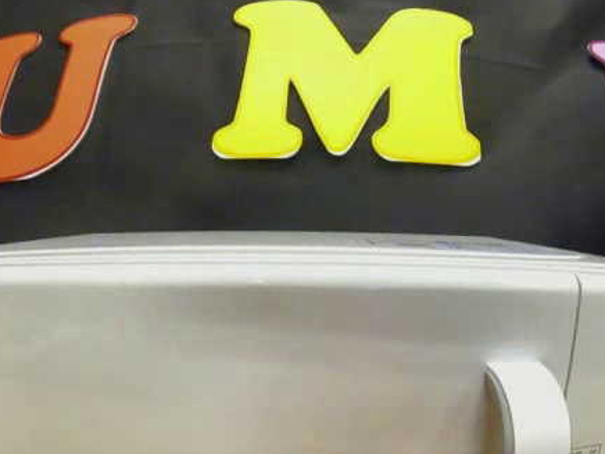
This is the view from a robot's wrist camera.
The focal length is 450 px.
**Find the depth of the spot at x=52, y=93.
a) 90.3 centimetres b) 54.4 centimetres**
b

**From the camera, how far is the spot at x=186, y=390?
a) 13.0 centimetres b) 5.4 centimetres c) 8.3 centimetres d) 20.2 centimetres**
a

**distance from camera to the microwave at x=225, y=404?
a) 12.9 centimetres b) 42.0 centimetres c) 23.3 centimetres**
a

